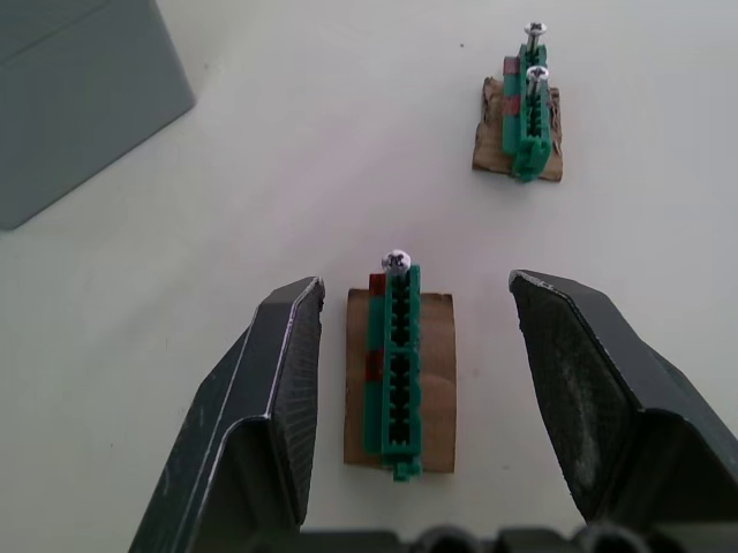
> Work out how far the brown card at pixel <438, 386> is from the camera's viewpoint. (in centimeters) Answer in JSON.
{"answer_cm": 10.7}
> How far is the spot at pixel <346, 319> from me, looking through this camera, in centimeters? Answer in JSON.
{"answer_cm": 11.8}
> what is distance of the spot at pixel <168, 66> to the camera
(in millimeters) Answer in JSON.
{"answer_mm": 140}
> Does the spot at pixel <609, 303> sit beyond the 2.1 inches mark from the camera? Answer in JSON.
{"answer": true}
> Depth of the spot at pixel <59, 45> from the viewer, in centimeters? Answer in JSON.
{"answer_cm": 11.3}
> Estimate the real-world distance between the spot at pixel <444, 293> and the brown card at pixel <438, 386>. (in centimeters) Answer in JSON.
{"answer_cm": 2.9}
